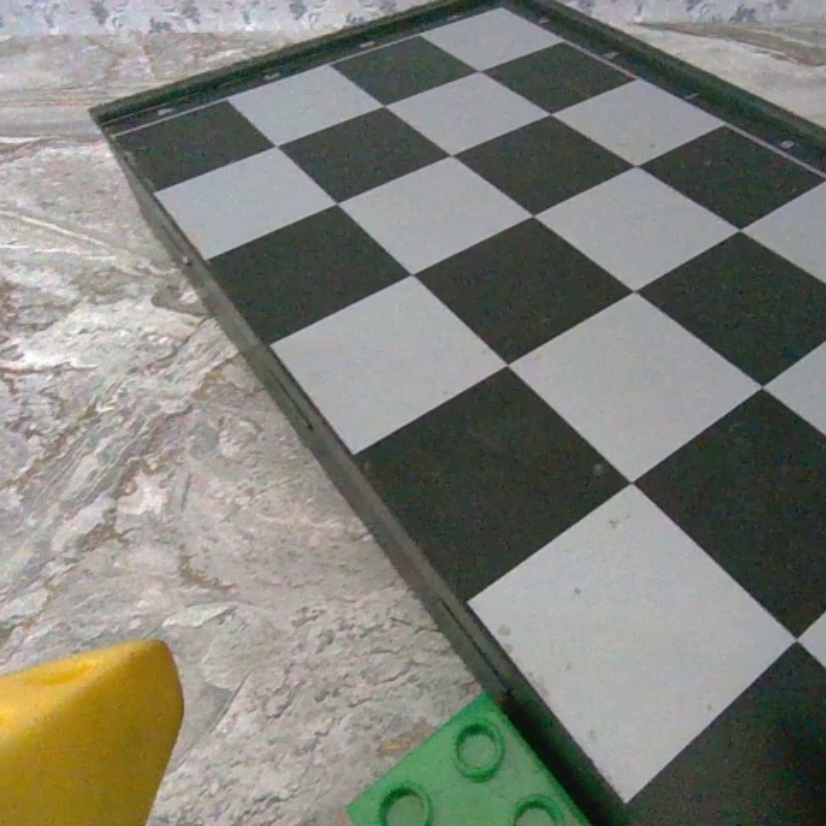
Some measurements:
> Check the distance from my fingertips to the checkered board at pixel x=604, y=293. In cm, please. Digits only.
10.1
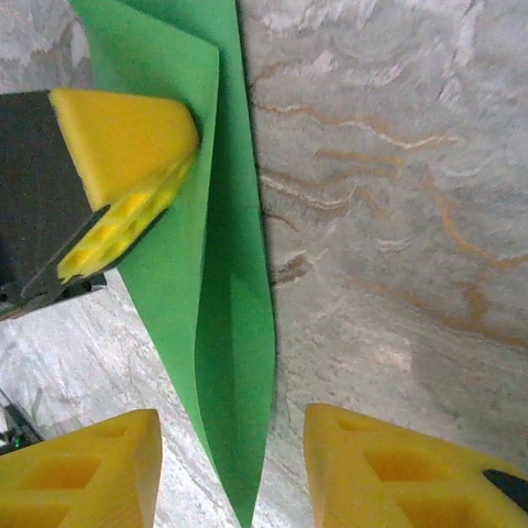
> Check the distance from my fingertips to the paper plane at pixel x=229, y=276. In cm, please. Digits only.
5.7
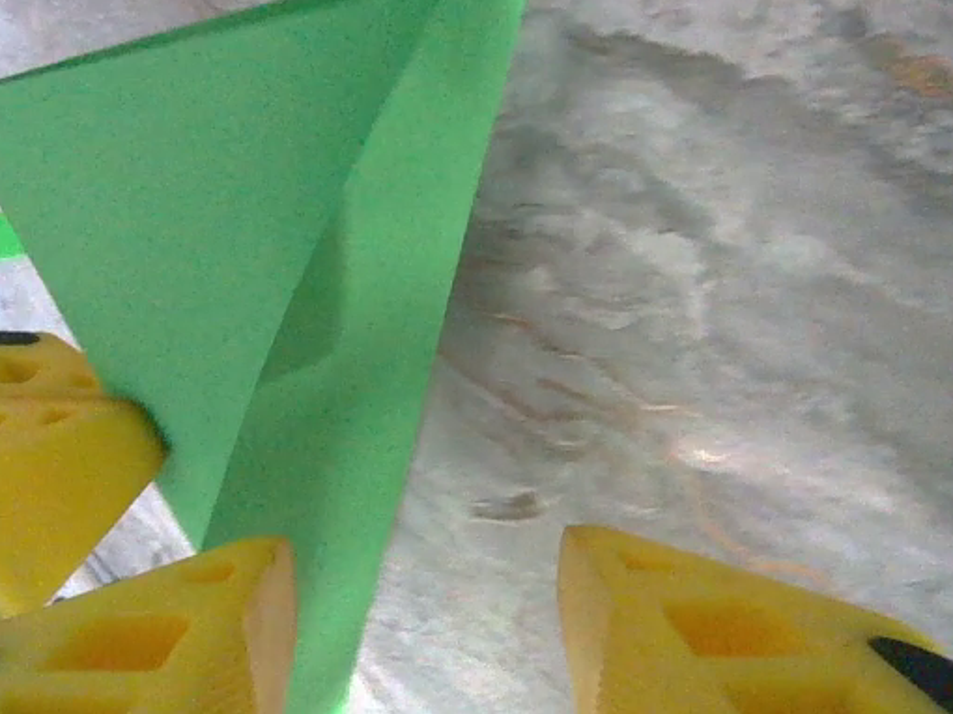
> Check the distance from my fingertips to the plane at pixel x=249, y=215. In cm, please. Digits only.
5.3
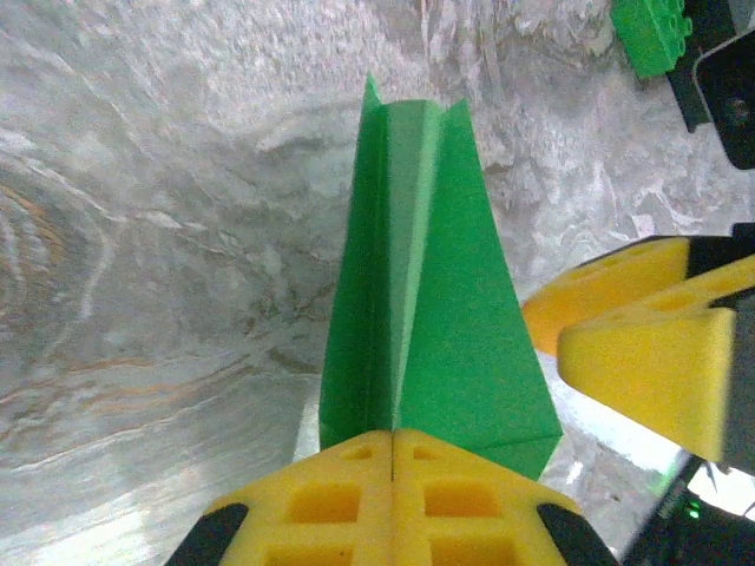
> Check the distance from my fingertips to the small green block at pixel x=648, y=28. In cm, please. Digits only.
27.4
